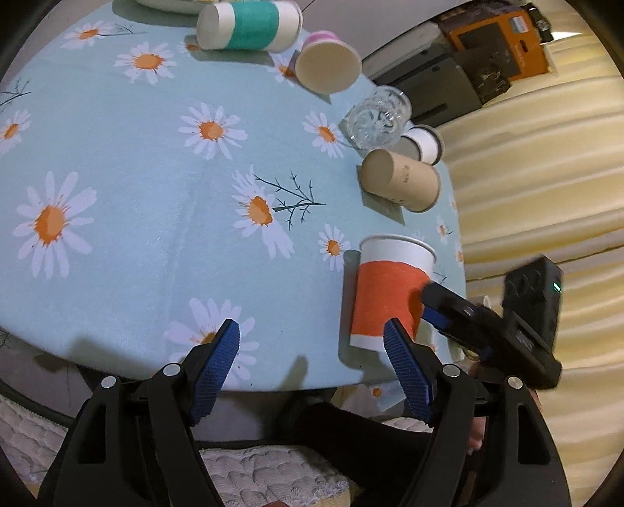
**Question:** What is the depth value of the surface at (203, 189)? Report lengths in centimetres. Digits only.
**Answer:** 14.5

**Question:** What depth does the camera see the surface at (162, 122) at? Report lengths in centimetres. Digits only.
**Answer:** 12.7

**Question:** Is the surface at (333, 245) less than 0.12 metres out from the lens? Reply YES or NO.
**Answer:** NO

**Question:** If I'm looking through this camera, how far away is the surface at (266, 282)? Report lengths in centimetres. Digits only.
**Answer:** 16.6

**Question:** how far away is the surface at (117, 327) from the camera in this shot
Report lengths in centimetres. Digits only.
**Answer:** 9.7

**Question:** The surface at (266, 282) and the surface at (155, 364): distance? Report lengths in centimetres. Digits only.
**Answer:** 9.4

